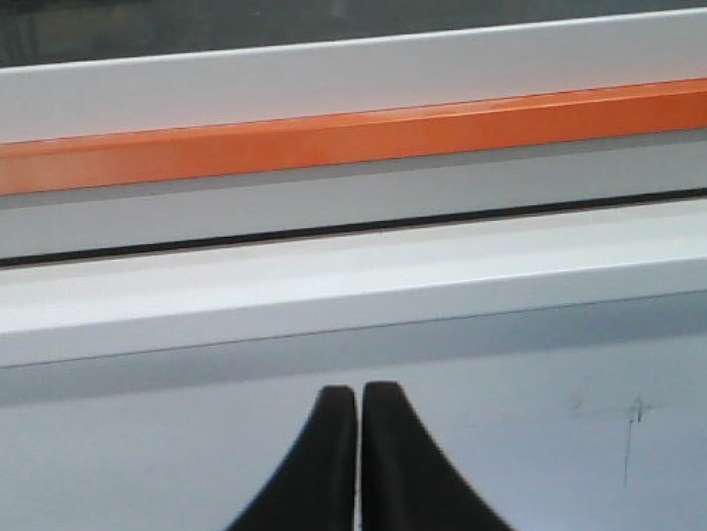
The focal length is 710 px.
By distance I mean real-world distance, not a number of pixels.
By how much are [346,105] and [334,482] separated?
0.304m

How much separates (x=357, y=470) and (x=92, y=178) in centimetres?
29.2

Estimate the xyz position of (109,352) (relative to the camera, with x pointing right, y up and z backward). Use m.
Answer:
(-0.119, -0.043, -0.349)

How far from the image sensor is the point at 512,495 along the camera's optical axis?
1.350ft

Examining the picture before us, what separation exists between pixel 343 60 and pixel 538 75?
10.4 centimetres

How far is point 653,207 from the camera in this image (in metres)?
0.390

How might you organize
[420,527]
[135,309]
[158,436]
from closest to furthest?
[420,527] < [135,309] < [158,436]

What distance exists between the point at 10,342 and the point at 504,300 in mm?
241

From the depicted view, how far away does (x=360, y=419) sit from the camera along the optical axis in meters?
0.107

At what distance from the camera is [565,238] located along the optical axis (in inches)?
14.51

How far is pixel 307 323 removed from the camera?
0.349 m

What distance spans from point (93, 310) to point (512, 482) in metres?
0.249

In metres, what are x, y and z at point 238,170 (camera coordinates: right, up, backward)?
(-0.058, 0.049, -0.357)

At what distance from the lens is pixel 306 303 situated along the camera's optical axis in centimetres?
34.3

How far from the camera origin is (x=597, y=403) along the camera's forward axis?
1.293 ft

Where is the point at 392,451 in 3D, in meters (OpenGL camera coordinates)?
(0.005, -0.024, -0.092)

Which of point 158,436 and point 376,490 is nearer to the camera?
point 376,490

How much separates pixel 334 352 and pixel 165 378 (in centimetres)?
8.7

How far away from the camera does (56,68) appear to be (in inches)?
13.63

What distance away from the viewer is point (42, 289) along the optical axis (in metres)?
0.357

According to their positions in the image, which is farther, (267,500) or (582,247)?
(582,247)

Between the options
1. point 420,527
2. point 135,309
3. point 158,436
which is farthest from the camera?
point 158,436
